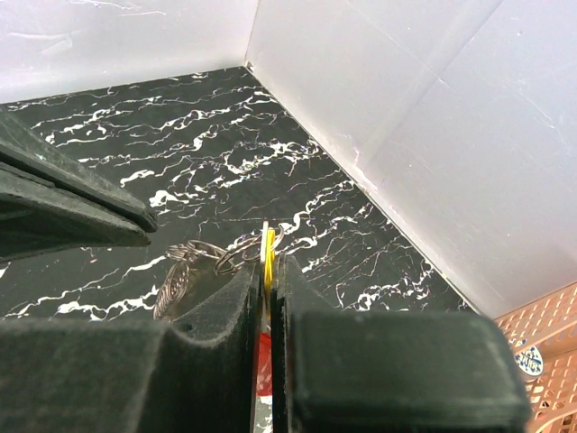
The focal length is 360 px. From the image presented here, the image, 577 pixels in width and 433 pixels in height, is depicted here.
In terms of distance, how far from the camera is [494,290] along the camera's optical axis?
2.000ft

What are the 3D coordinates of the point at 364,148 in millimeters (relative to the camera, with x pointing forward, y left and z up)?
(694, -148, 140)

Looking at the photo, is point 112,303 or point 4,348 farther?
point 112,303

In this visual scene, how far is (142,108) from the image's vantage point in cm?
62.6

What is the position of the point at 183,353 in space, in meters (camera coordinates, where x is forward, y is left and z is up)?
(0.038, 0.011, -0.014)

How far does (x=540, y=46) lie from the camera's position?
453 mm

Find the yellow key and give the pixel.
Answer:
[269, 242]

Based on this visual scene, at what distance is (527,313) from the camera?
49.5cm

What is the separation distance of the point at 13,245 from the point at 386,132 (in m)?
0.614

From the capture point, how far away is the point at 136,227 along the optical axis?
0.125m

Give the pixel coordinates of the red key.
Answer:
(262, 356)

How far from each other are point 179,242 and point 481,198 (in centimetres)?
47.8

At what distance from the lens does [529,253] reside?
21.63 inches

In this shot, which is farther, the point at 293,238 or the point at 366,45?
the point at 366,45

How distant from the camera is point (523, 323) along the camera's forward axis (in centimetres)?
47.8

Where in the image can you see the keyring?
(230, 255)

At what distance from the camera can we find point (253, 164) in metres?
0.638

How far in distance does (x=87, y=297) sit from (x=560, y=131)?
2.103ft

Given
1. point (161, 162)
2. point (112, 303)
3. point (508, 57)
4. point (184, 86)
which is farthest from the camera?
point (184, 86)

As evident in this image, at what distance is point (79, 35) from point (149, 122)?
0.164m
